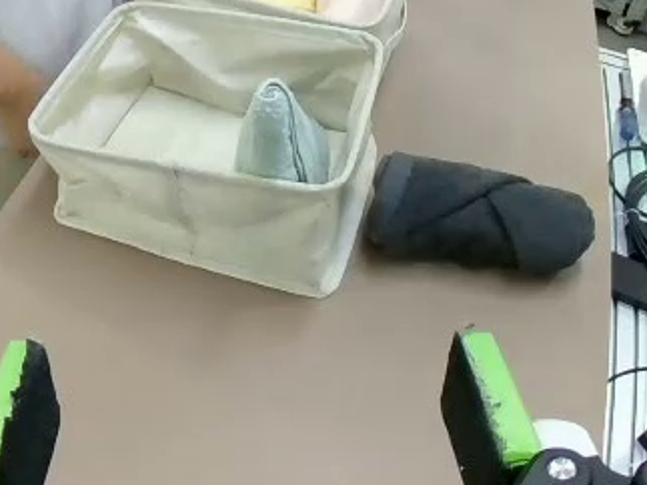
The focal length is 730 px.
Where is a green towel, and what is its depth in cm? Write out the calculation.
Position in the image: (281, 139)
Opposite edges: (280, 178), (296, 98)
Size in the image = √((296 − 280)² + (178 − 98)²) = 82 px
True size ≈ 6.4 cm
Depth = focal length × true size ÷ size in the image = 730 × 6.4 ÷ 82 = 57.0 cm
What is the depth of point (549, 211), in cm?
61.0
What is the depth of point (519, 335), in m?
0.601
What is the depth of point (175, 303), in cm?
62.4
